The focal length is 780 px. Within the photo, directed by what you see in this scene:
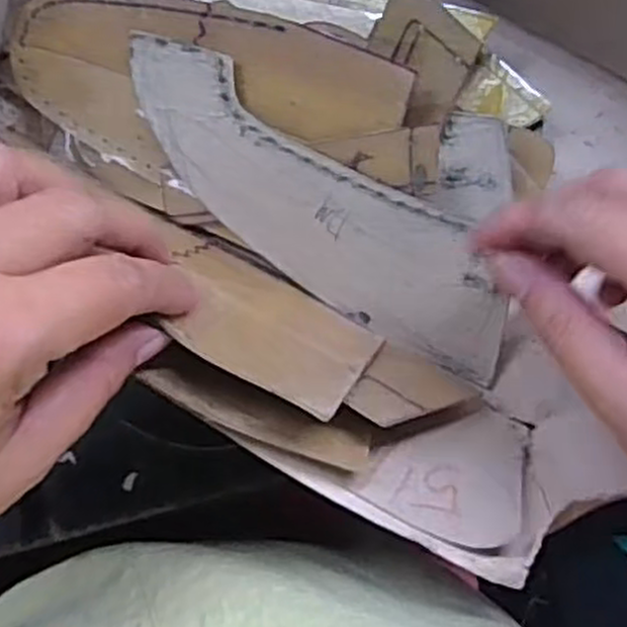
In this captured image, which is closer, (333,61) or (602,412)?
(602,412)

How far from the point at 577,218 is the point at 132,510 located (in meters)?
0.215

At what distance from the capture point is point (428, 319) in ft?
1.087

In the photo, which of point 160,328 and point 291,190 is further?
point 291,190

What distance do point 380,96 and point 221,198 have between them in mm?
79

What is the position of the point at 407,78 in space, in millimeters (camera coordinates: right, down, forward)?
(34, -87, 279)

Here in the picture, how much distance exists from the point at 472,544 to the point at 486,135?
0.150 meters

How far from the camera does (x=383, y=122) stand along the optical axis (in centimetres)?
29.0

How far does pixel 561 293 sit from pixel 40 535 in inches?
9.04

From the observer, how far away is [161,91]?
30.6cm

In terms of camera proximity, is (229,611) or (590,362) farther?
(229,611)

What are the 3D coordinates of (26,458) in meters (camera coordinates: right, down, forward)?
(-0.079, 0.039, 0.229)

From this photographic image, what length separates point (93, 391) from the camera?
0.244m

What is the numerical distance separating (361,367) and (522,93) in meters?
0.136

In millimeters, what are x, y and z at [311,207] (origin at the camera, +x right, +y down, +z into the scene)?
(0, -43, 311)

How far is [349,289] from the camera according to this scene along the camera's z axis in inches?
12.97

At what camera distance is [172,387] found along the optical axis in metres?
0.270

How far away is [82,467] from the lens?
0.341 m

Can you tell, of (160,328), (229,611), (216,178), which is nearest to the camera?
(160,328)

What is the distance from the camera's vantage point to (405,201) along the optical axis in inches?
11.83

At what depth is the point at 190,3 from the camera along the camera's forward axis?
0.947ft

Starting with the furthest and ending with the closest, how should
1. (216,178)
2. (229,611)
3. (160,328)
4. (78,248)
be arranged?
(216,178), (229,611), (160,328), (78,248)

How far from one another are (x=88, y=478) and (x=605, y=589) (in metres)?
0.401
